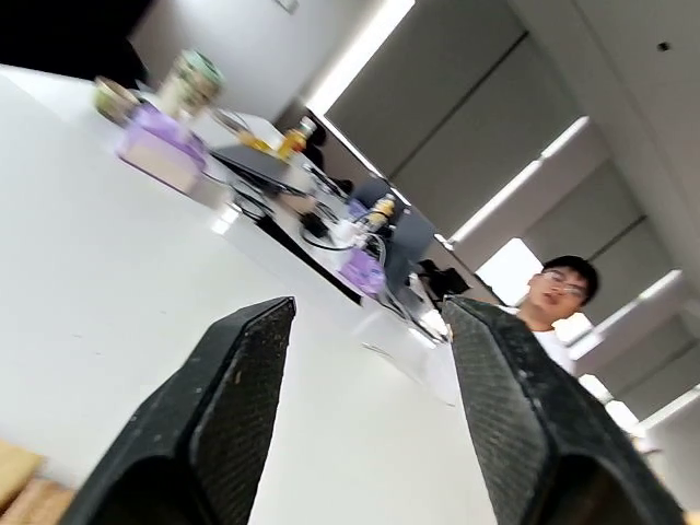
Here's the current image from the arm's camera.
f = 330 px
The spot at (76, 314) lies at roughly 24.1 centimetres from the camera.
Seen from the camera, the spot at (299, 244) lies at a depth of 72.4 centimetres.
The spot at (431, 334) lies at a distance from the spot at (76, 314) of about 89.6 centimetres.
